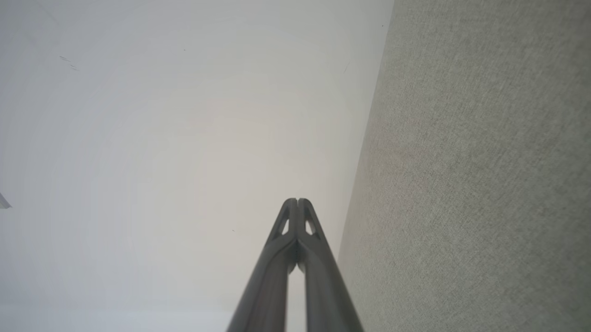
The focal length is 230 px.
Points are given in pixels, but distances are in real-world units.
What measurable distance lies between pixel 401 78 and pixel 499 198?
0.553 ft

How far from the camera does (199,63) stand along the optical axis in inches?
17.92

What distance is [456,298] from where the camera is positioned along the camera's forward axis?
0.165 metres

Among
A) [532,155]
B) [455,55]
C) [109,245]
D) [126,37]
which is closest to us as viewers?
[532,155]

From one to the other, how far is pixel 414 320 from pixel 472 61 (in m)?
0.235

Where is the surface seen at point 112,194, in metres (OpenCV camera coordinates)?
(-0.427, 0.070, 0.528)

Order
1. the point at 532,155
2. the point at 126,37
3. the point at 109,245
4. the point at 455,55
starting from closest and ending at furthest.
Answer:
the point at 532,155, the point at 455,55, the point at 126,37, the point at 109,245

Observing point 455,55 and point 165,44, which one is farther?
point 165,44

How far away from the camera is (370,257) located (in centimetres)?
34.0

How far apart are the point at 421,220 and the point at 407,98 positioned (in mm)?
124

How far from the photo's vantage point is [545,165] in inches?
4.22

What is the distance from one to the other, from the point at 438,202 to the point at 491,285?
0.065 metres

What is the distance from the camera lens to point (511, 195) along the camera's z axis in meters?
0.125

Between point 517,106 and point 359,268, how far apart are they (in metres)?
0.343

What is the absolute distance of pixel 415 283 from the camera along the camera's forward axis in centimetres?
21.9

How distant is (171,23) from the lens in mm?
419

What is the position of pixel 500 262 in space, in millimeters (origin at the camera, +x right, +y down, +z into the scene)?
(124, 58, 131)

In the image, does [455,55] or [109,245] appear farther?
[109,245]

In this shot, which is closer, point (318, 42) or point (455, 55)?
point (455, 55)

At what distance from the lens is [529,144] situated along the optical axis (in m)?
0.115

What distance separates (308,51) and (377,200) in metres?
0.331

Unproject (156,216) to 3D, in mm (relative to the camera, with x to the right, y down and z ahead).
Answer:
(-347, 131, 571)

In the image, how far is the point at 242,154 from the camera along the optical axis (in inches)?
21.14
